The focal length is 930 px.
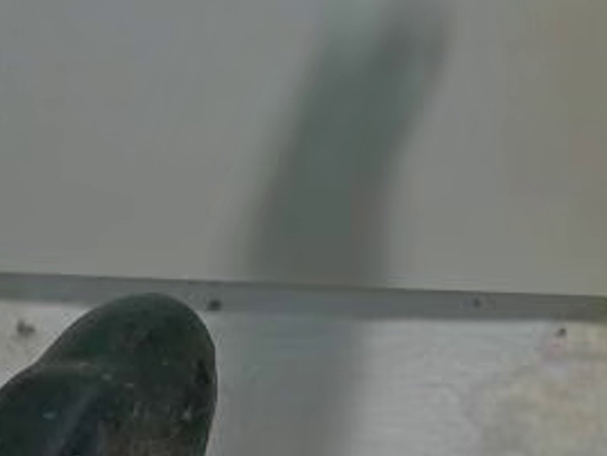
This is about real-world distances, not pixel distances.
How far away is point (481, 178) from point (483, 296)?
42mm

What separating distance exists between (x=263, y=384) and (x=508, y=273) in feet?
0.287

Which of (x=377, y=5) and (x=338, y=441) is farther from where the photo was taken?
(x=338, y=441)

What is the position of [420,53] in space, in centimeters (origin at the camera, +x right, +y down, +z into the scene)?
(3.4, -5.1, 27.0)

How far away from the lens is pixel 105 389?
7.6cm

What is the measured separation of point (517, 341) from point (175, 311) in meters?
0.232

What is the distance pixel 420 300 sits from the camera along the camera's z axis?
0.982 ft

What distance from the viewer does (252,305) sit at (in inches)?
11.34

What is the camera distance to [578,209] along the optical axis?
298 mm

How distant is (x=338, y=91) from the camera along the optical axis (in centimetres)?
27.0

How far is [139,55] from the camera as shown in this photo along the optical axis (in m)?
0.257

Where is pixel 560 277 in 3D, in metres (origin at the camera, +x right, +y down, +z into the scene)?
(0.087, 0.017, 0.306)

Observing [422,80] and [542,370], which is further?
[542,370]

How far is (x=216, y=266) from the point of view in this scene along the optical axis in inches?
11.07

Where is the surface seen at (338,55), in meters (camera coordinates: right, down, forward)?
(0.011, -0.049, 0.266)

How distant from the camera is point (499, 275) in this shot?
30.1 cm

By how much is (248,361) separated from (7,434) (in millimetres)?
226

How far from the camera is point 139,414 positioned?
78mm

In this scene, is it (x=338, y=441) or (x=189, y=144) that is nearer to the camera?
(x=189, y=144)

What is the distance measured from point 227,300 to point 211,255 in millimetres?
16

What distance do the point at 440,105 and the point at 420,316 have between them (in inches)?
2.77
